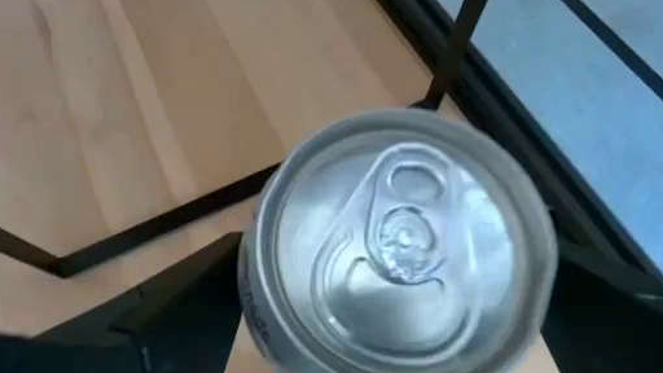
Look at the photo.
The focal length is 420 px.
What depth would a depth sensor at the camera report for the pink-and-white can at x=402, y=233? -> The distance from the camera to the pink-and-white can at x=402, y=233 is 3.3 in.
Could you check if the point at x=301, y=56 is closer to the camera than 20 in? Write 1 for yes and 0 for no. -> 1
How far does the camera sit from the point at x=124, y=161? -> The point at x=124, y=161 lies at roughly 8.3 in from the camera.
